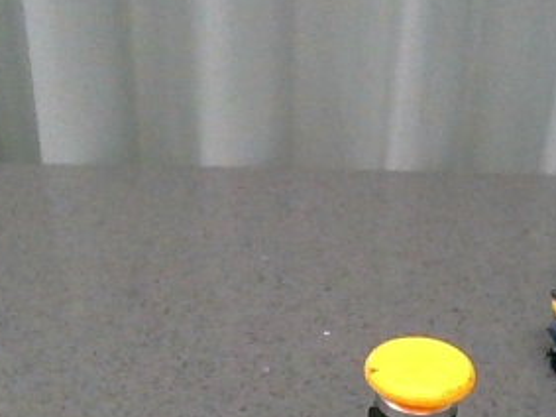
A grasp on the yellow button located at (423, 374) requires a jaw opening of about 38 mm.
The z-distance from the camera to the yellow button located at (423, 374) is 270 mm.
